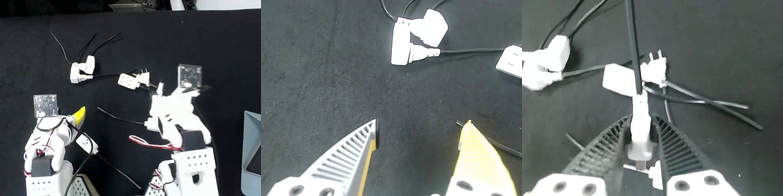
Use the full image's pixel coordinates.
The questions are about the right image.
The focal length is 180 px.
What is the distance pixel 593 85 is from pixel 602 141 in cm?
18.9

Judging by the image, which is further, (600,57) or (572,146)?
(600,57)

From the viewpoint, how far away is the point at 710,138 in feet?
0.714

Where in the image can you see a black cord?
(640,140)

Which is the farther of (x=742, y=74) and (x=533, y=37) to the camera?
(x=533, y=37)

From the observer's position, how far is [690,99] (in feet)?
0.781

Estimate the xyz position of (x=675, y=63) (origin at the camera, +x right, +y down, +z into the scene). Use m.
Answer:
(0.035, -0.044, 0.260)

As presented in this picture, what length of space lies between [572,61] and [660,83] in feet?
0.502

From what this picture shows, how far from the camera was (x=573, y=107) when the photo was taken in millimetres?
270

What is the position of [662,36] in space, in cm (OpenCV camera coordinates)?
(1.9, -8.8, 28.0)

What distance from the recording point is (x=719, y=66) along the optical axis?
245 millimetres

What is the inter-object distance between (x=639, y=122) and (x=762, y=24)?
238 millimetres

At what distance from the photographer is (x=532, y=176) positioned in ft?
0.812

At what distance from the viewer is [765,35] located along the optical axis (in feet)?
0.811

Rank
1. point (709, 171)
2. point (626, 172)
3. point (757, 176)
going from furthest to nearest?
1. point (626, 172)
2. point (757, 176)
3. point (709, 171)

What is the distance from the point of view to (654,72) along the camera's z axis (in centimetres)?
25.4

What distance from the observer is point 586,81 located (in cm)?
28.0

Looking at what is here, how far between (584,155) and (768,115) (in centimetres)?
20.9
